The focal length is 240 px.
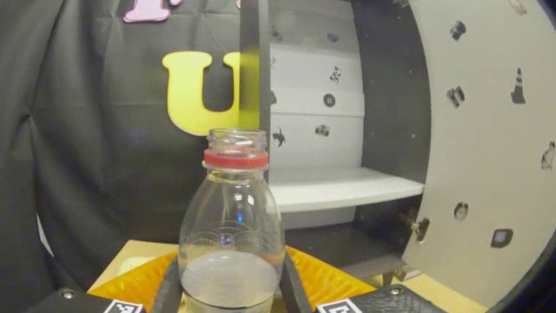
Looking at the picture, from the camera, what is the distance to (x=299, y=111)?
25.26 inches

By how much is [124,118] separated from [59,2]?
0.736 m

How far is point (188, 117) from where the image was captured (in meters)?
0.679

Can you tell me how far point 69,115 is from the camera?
53.5 centimetres

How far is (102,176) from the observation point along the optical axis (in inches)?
24.15

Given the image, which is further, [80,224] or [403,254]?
[80,224]

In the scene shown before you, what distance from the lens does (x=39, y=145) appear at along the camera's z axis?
0.489 m

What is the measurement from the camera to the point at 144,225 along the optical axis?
26.66 inches

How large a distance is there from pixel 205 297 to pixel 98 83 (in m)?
0.823

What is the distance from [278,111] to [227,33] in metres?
0.407

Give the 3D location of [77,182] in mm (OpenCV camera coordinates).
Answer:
(-660, 121, 574)

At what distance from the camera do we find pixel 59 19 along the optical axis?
45.7cm

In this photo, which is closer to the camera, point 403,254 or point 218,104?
point 403,254

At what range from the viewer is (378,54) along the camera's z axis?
1.895ft

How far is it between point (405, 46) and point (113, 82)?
88.3cm

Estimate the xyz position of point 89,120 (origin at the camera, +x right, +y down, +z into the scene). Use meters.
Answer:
(-0.606, -0.122, 0.573)

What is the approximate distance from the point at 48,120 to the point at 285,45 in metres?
0.846

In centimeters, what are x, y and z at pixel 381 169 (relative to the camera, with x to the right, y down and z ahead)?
(29.4, 4.5, 62.2)

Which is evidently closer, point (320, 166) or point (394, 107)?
point (394, 107)

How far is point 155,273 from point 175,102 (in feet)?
2.221

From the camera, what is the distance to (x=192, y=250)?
0.102 metres
